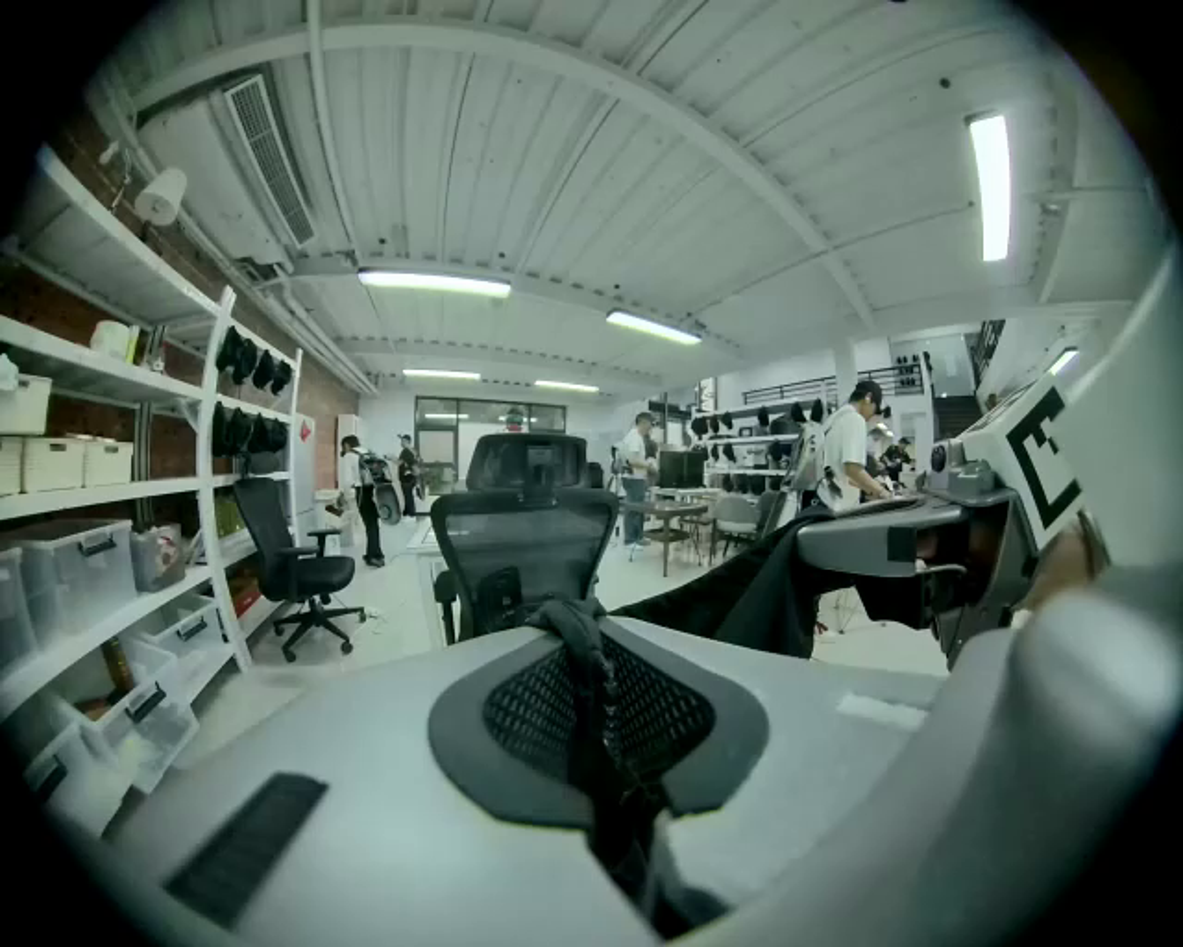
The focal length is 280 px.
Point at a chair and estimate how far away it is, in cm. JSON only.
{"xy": [522, 553], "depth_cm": 77.5}
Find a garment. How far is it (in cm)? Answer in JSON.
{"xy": [766, 594], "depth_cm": 15.8}
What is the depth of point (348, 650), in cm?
118.2
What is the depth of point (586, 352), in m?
4.403
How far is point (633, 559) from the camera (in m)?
3.162
